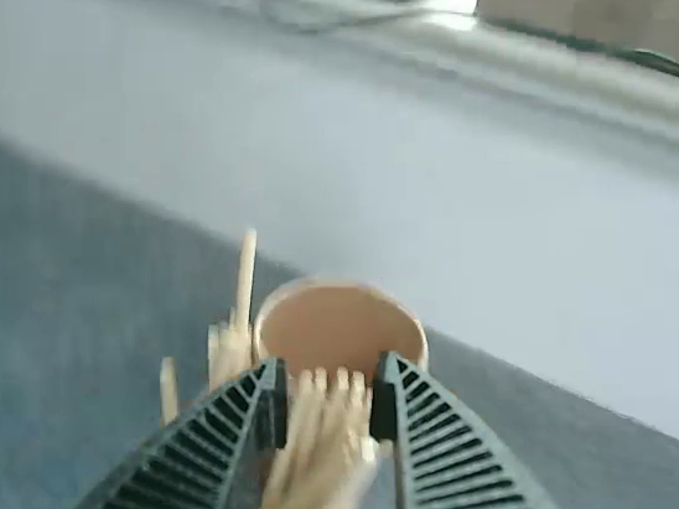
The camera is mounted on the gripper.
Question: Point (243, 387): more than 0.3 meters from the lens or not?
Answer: no

